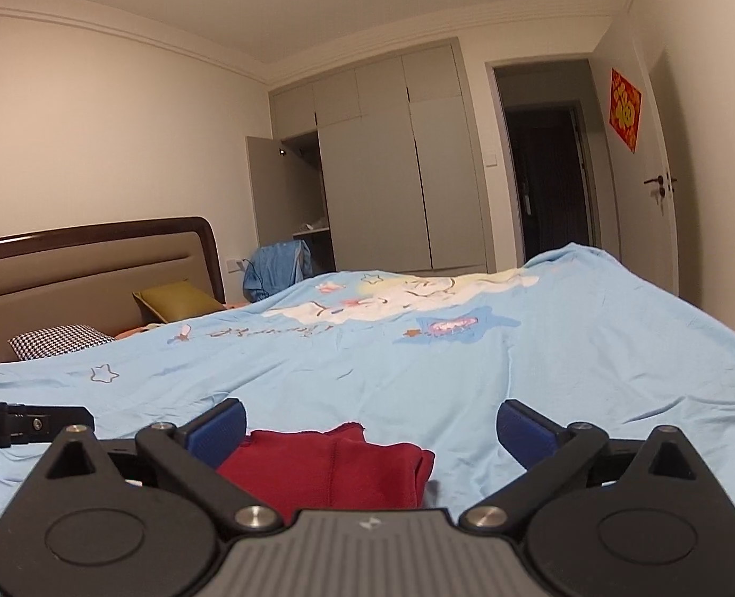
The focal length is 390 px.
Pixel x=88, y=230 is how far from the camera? 1.61 m
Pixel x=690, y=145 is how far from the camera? 1.68 m
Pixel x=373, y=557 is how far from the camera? 0.04 m
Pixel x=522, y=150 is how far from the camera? 3.95 m
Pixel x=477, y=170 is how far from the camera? 2.76 m
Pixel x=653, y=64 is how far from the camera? 1.83 m
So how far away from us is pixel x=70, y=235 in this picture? 1.50 m
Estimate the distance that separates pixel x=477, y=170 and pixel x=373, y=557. 3.01 m
